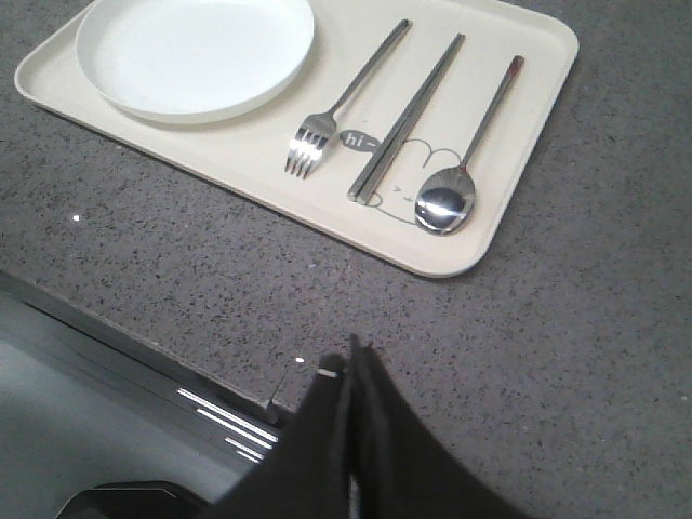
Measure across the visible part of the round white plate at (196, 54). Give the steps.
True span ~ 17.1 cm
Edges: (79, 62), (303, 62)
Span in the image = 303 - 79 = 224 px
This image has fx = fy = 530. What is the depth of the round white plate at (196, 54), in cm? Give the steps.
Distance from the camera = focal length * true span / span in the image = 530 * 17.1 / 224 = 40.5 cm
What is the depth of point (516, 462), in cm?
27.3
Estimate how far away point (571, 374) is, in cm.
29.6
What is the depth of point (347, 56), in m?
0.431
